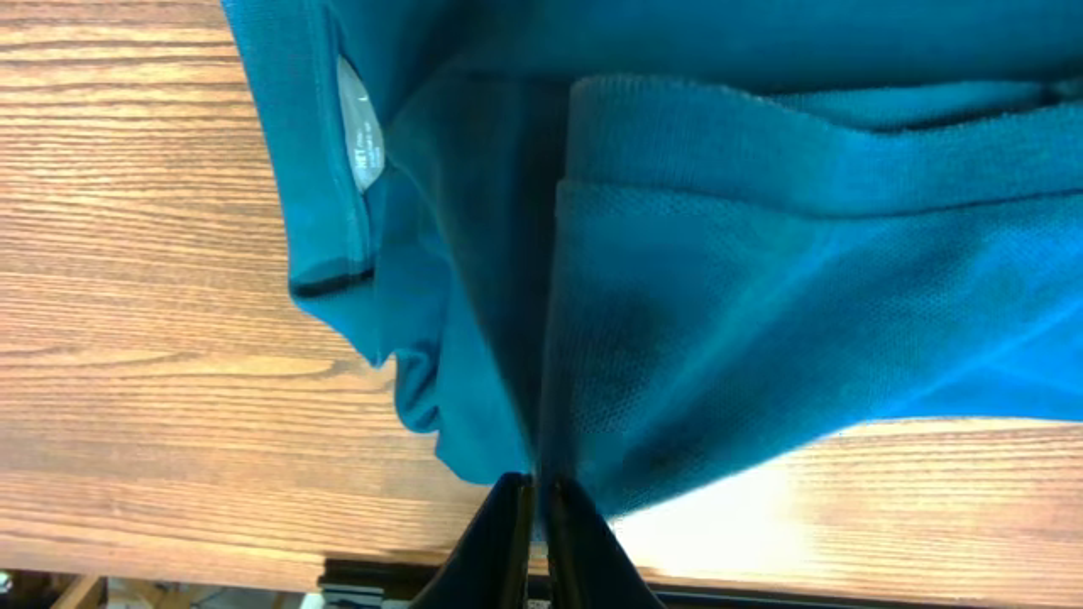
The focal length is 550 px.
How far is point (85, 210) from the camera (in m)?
0.251
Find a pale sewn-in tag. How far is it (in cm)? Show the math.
Location: (359, 115)
Edge pixels: (354, 71), (370, 185)
Size in pixels = √((370 - 354)² + (185 - 71)²) = 115 px
Real size ≈ 4.2 cm
Distance = focal length × real size / size in pixels = 550 × 4.2 / 115 = 20.1 cm
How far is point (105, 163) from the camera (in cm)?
23.5
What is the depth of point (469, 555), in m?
0.064
